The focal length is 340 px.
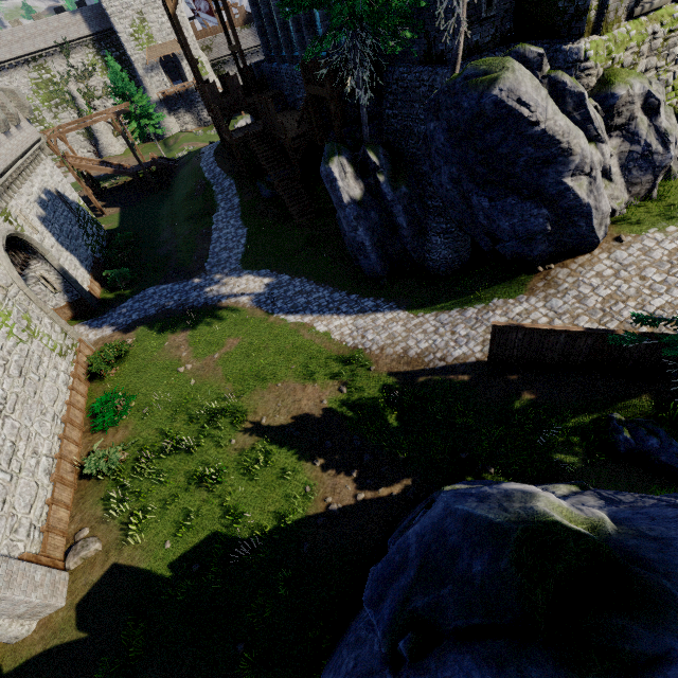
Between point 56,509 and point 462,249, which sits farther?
point 462,249

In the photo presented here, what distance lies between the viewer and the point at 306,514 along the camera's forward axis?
10.8 m

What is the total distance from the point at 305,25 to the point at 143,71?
4347cm

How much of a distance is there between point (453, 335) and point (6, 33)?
69.3m

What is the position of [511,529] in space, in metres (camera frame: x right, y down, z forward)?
(2.36, 2.61, 4.64)

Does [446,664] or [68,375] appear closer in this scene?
[446,664]

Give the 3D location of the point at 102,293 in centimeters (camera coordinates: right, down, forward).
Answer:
(-1706, -324, 2442)

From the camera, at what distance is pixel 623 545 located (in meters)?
4.61

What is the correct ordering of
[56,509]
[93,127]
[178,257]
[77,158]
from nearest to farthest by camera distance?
[56,509]
[178,257]
[77,158]
[93,127]

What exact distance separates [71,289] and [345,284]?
59.4 feet

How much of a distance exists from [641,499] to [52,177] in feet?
127

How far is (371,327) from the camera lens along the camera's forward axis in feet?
51.9

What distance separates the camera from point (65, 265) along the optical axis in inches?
864

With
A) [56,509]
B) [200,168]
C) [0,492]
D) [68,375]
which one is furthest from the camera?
[200,168]

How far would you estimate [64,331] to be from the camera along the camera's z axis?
1836cm

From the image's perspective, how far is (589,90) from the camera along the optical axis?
38.9 feet

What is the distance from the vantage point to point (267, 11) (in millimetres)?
26266

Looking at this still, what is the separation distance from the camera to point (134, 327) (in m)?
20.6

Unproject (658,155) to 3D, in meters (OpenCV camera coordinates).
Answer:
(11.33, -6.52, 12.02)

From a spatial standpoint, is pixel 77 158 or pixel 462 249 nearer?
pixel 462 249

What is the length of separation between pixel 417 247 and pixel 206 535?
15493mm

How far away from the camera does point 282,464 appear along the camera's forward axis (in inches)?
478

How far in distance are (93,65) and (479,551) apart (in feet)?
237
